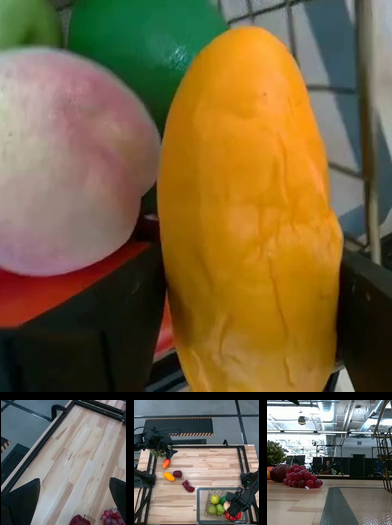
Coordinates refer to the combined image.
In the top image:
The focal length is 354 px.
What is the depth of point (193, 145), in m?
0.081
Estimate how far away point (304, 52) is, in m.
0.222
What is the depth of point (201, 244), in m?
0.081
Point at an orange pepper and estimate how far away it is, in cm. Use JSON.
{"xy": [248, 218], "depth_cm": 7.8}
